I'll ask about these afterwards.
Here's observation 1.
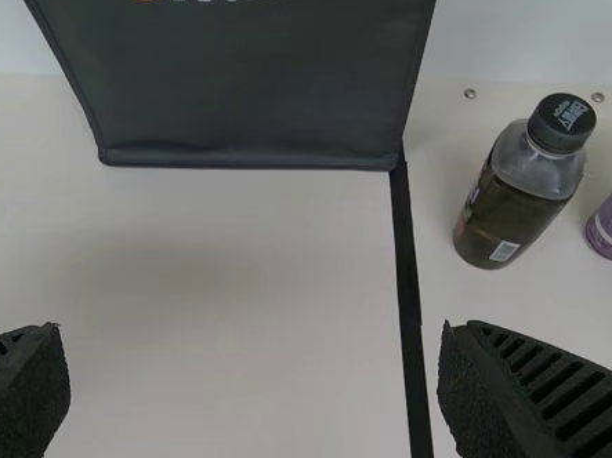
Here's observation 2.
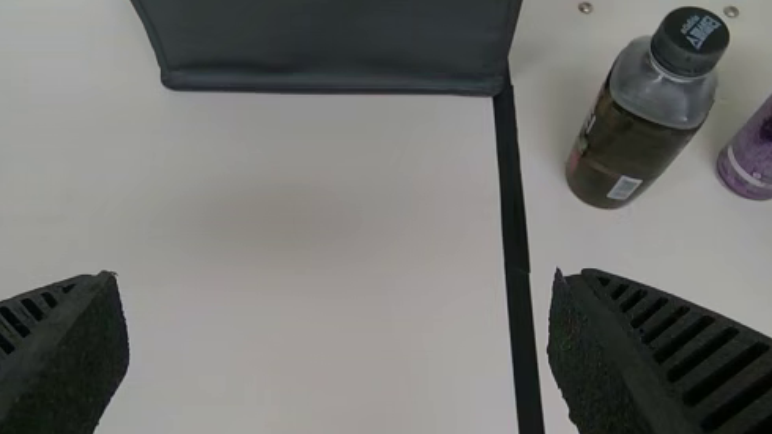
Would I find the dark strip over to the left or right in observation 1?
Right.
